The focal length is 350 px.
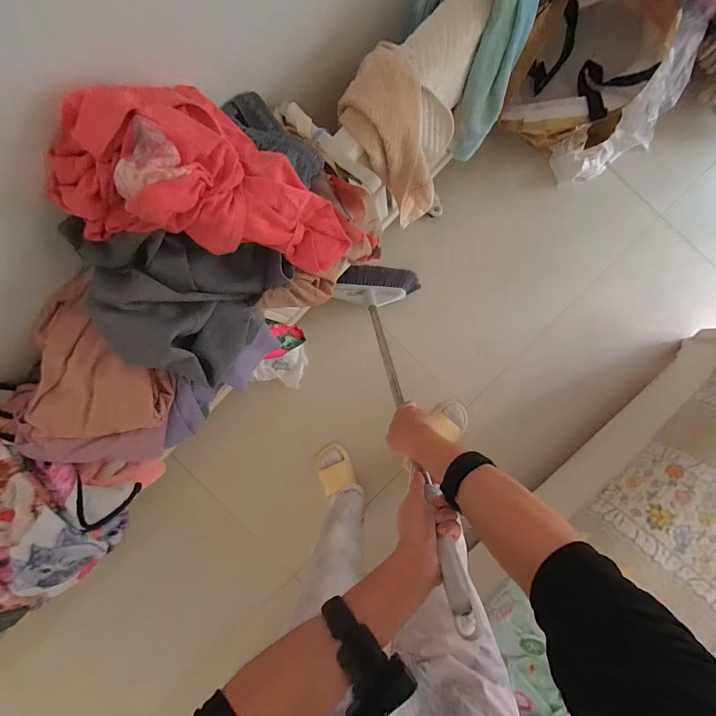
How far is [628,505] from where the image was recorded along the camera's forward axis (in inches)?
25.36

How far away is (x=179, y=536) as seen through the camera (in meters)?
1.224

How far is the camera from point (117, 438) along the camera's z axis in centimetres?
51.5

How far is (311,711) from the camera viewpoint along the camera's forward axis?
285 mm

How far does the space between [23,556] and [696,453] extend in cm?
108.7

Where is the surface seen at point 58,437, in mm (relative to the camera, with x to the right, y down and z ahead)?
(-430, 115, 497)

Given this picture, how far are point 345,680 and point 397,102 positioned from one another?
2.303 ft

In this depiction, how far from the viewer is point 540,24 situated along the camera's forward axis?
0.709 metres

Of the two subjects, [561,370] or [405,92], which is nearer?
[405,92]

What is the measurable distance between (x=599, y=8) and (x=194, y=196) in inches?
35.44

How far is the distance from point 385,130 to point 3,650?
2113 mm

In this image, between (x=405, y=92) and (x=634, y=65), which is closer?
(x=405, y=92)

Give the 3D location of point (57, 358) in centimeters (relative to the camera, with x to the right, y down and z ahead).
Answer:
(-43.8, 0.0, 50.5)

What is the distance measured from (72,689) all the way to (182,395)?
158.7 centimetres

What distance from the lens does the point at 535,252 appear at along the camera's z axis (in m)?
1.032

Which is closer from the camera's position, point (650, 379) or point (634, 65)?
point (634, 65)

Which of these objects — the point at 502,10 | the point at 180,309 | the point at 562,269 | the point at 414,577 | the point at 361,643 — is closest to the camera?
the point at 361,643

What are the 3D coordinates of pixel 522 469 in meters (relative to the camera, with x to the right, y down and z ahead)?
(0.468, 0.316, 0.985)

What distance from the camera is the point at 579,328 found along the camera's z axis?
1035 mm

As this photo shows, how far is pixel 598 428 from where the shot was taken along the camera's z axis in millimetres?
972

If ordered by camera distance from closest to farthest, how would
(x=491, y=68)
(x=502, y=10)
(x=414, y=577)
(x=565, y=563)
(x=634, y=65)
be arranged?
1. (x=565, y=563)
2. (x=414, y=577)
3. (x=502, y=10)
4. (x=491, y=68)
5. (x=634, y=65)

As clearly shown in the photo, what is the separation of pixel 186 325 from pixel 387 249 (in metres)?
0.721

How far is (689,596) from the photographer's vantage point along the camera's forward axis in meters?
0.609
